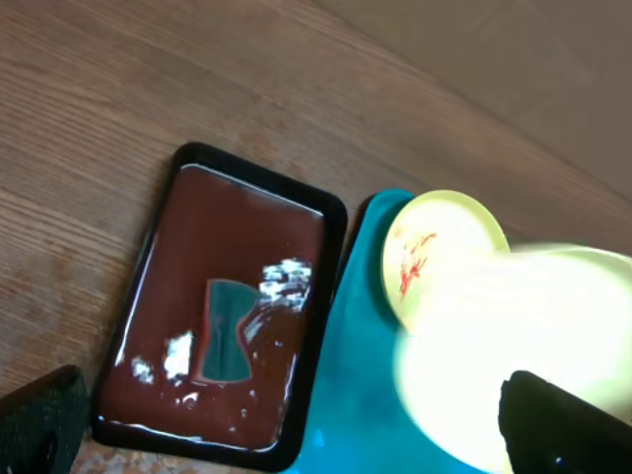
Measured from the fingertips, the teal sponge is 33 cm away.
